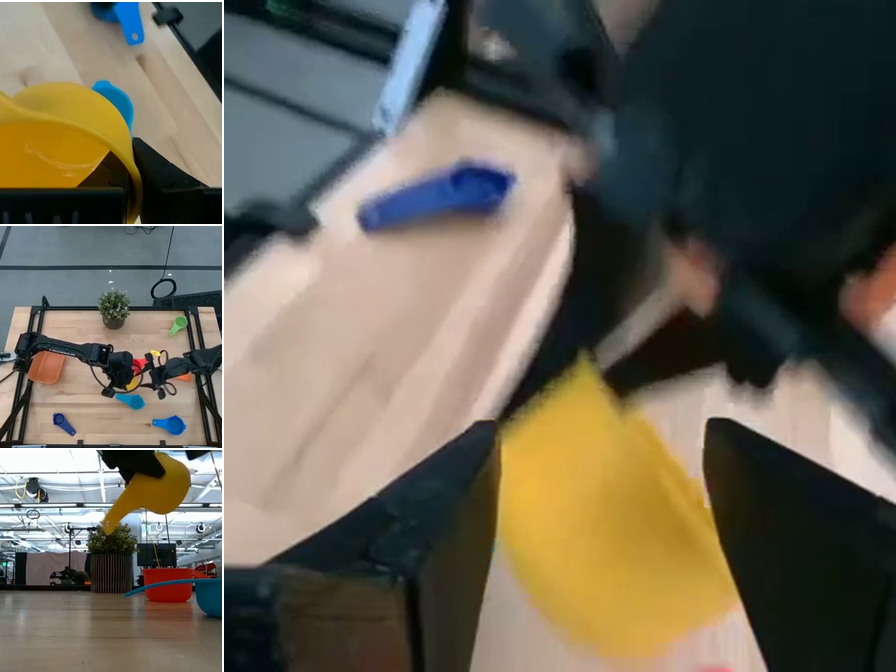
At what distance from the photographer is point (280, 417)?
335mm

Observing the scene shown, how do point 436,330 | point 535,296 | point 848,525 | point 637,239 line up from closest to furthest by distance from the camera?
point 848,525 → point 637,239 → point 436,330 → point 535,296

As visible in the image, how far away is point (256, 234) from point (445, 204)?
5.42 inches

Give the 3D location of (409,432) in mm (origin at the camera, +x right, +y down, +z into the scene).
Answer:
(-86, 55, 346)

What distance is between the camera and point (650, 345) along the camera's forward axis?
15.4 centimetres

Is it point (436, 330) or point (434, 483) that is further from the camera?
point (436, 330)

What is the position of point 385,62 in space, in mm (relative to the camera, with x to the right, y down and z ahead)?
(-184, -287, 630)

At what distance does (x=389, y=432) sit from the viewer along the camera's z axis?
34.3 cm

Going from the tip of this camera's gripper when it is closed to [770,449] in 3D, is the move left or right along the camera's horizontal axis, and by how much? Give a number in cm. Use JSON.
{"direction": "right", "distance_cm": 2.3}

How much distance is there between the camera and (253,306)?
0.382 metres

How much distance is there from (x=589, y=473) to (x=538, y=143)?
49.6 centimetres

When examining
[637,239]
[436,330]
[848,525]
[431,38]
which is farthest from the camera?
[431,38]

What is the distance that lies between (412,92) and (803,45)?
1.712ft

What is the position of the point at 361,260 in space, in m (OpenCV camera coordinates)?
(-0.142, -0.054, 0.429)

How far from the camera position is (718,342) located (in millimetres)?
145

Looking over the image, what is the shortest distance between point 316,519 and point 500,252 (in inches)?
9.46

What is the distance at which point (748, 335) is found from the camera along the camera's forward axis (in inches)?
5.58

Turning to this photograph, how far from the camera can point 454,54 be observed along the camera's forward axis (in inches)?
23.29

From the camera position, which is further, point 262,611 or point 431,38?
point 431,38

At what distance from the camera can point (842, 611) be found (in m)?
0.066

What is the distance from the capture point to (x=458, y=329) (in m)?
0.405

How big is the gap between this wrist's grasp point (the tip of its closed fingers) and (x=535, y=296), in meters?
0.337

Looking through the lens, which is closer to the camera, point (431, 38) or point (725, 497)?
point (725, 497)

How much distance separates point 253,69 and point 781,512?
2.552 meters

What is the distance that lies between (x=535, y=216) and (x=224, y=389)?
26.9 cm

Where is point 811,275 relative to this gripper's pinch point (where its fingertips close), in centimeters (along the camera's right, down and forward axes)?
(4.8, -3.2, 2.7)

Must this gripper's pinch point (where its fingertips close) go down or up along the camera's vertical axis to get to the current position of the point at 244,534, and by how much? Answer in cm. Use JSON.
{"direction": "down", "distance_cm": 7.8}
